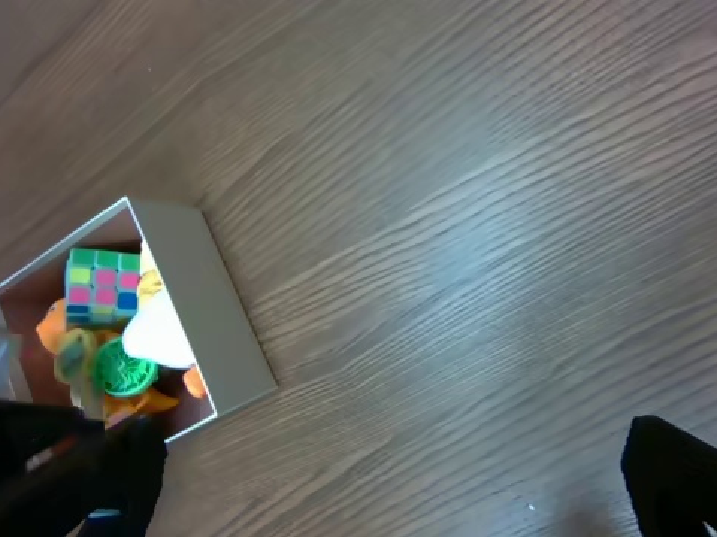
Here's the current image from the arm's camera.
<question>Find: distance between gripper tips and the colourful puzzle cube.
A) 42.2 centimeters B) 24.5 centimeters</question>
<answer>A</answer>
